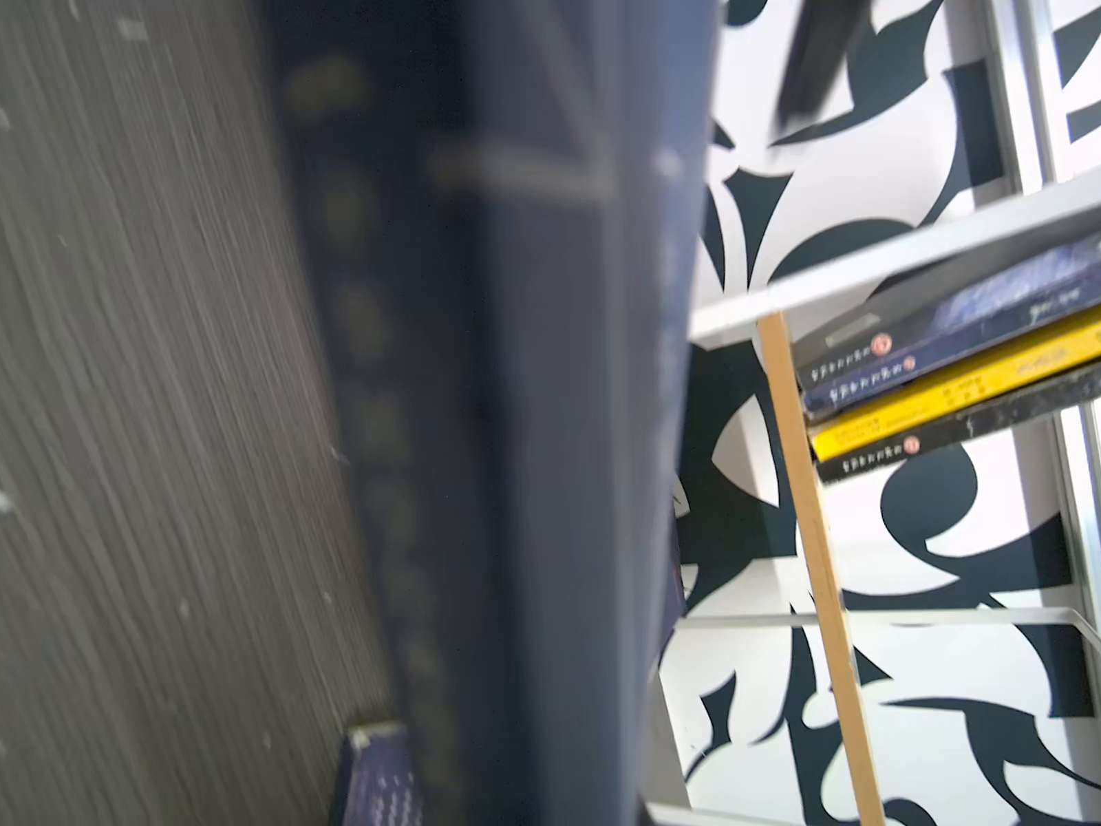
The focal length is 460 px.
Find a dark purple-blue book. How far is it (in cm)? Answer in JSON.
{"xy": [1089, 270], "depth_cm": 18.9}
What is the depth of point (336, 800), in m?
0.202
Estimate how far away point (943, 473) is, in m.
0.446
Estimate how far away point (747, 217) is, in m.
0.475
